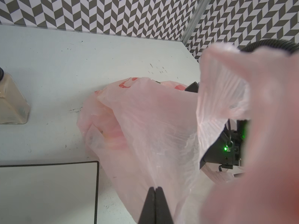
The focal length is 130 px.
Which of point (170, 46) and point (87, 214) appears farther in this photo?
point (170, 46)

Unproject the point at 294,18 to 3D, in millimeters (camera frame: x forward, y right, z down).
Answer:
(427, 475, -289)

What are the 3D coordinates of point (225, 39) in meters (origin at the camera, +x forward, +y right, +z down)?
(0.596, 0.349, -0.309)

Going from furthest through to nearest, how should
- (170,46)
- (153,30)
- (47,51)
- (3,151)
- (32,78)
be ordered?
(170,46), (153,30), (47,51), (32,78), (3,151)

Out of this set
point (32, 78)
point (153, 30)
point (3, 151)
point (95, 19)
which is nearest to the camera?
point (3, 151)

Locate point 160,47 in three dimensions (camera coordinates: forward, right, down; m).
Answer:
(0.607, 0.056, -0.277)

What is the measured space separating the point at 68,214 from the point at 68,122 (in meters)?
0.161

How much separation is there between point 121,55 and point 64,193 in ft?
1.350

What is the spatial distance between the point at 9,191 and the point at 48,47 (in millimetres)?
333

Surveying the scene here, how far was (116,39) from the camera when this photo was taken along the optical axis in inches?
19.50

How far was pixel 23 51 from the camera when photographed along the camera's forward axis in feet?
1.076

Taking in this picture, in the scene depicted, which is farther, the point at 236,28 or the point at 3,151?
the point at 236,28

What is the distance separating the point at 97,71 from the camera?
1.254 ft

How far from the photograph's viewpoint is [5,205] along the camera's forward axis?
17.5cm

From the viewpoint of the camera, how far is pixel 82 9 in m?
0.423

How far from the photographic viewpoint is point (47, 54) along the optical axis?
13.68 inches

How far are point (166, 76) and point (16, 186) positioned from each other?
1.563ft

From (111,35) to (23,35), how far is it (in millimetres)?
271

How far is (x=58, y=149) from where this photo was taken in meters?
0.237

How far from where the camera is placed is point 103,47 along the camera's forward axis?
1.458 ft

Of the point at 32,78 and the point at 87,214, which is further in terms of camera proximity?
the point at 32,78

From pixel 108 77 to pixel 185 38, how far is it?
0.553 metres

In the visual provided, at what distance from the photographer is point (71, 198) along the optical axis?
0.664ft
